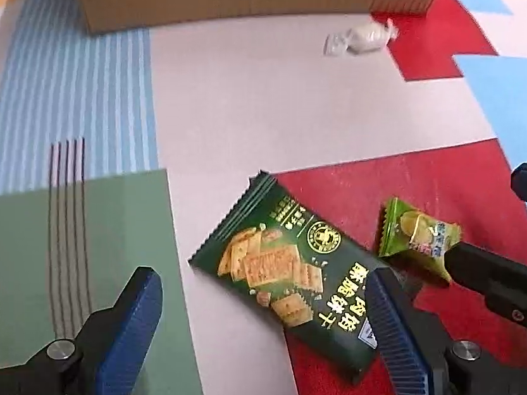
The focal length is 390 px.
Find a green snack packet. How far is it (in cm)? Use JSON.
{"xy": [286, 260], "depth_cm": 15.4}
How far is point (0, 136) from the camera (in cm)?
18.0
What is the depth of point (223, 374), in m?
0.141
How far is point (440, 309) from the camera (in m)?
0.158
